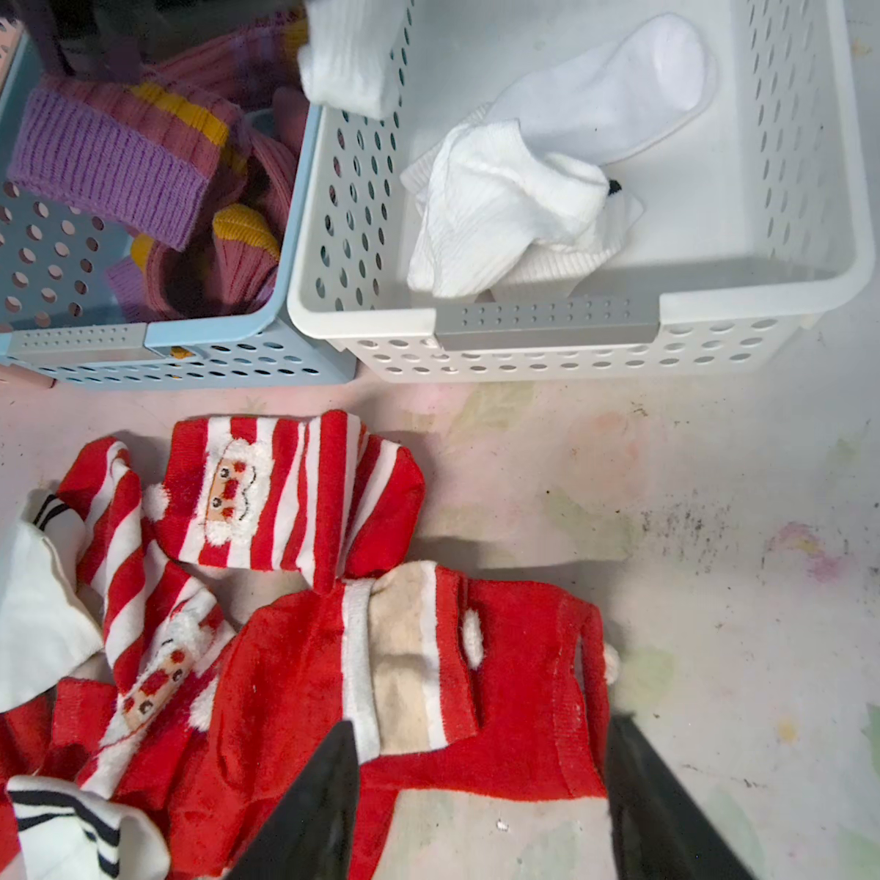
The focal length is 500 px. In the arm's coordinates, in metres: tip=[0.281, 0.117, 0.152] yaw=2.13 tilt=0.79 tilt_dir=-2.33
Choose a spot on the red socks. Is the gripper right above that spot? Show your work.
Red socks: pixel (519, 647)
Going straight down, the gripper lands at: (542, 670)
Gap right in the picture ~ -0.011 m
Gap up in the picture ~ 0.009 m
Picture right, in the arm's axes = (cos(yaw), sin(yaw)) = (cos(2.13), sin(2.13)) = (-0.531, 0.848)
Picture up, in the arm's axes = (-sin(yaw), cos(yaw)) = (-0.848, -0.531)
Move = gap right * picture right + gap up * picture up = -0.011 * (-0.531, 0.848) + 0.009 * (-0.848, -0.531) = (-0.002, -0.014) m
New position = tip + move = (0.281, 0.117) + (-0.002, -0.014) = (0.279, 0.103) m
Length of the move = sqrt((-0.002)**2 + (-0.014)**2) = 0.014 m
Lined up (within 0.02 m)? 0.014 < 0.02, so yes
